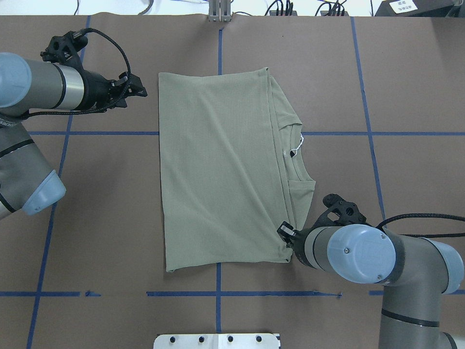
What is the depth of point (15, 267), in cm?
76.9
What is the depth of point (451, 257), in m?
0.478
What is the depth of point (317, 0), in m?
1.203
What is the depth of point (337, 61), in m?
0.982
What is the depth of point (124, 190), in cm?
84.2
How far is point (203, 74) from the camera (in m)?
0.961
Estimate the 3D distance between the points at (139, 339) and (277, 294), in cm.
31.2
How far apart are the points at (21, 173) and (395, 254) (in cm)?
57.0
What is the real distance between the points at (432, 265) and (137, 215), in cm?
61.2
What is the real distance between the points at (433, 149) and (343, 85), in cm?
29.0
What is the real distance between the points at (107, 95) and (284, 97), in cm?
48.6
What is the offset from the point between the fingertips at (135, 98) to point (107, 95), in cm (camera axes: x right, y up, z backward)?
-1.7, -2.2, 12.9
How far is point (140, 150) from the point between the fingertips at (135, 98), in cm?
16.2
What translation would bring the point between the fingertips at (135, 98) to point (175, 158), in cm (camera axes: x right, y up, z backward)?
7.7, -13.2, -8.9
